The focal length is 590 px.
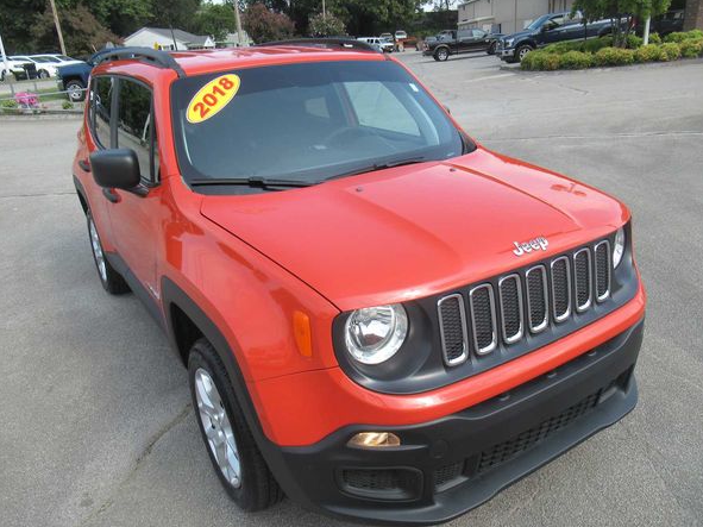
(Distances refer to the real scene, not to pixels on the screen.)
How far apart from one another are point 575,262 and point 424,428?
89 cm

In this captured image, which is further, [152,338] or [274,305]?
[152,338]

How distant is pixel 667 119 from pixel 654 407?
9100 mm

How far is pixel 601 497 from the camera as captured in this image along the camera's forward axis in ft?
8.20

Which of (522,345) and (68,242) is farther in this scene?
(68,242)

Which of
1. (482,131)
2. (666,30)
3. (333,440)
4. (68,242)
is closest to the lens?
(333,440)

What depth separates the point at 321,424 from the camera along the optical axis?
1.92 m

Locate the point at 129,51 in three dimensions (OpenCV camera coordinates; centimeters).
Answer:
(-145, -138, 384)

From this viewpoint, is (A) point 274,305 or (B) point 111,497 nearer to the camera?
(A) point 274,305

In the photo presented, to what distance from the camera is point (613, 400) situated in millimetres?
2500

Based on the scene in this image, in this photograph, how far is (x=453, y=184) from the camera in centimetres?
262

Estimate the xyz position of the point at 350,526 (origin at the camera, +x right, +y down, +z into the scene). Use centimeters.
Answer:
(0, 109, 244)

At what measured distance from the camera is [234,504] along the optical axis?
2.60 metres

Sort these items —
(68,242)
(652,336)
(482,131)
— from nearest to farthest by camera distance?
(652,336)
(68,242)
(482,131)

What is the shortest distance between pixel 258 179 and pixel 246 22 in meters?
66.2

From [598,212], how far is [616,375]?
67 cm

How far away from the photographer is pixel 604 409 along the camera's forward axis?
8.05 feet

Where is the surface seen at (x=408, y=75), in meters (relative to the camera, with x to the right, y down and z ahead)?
(0.37, -1.21, 3.76)

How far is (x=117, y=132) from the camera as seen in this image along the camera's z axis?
12.5 ft

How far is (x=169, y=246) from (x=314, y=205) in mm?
764

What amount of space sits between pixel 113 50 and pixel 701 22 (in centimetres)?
2756

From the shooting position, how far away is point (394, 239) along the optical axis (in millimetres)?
2117

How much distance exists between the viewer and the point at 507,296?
2.06 metres
